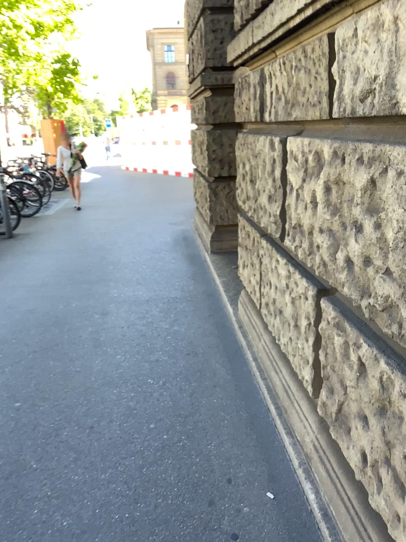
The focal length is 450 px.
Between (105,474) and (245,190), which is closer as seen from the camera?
(105,474)

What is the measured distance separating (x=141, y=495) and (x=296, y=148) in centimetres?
147

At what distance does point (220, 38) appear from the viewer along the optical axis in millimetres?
4082

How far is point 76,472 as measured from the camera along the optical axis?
196 cm

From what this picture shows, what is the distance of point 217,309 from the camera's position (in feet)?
11.8

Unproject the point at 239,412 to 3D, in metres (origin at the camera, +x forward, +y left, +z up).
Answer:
(2.26, -0.17, -0.71)

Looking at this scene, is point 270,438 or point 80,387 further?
point 80,387

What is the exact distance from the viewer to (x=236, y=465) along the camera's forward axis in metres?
1.92

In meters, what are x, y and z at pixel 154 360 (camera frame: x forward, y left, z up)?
(2.85, 0.31, -0.57)

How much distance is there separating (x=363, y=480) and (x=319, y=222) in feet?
2.59

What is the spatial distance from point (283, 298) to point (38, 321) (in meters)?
2.31

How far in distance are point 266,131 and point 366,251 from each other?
115 cm

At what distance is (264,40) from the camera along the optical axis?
190 centimetres

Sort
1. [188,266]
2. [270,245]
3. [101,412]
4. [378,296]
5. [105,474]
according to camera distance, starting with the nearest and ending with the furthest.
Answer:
[378,296], [105,474], [270,245], [101,412], [188,266]

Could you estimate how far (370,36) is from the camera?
3.55ft

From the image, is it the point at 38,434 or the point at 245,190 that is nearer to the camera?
the point at 38,434

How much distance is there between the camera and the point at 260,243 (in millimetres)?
2391

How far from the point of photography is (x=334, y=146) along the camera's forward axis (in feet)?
4.32

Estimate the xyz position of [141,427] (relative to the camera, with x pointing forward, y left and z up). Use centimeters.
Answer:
(221, 30, -77)

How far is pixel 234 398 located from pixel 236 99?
66.9 inches

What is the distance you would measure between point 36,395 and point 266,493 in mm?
1428

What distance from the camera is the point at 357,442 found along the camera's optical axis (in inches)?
52.0

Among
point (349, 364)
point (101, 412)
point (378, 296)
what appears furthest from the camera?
point (101, 412)
